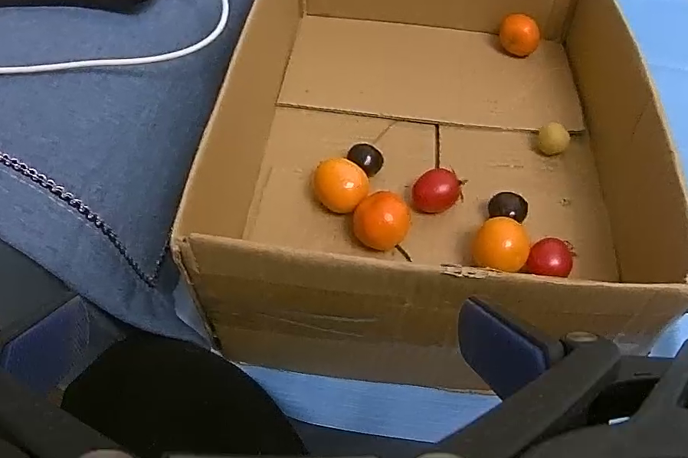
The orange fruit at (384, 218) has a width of 3.8 centimetres.
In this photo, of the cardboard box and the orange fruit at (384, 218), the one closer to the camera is the orange fruit.
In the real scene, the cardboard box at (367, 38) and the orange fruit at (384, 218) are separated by 22.9 centimetres, point to point.
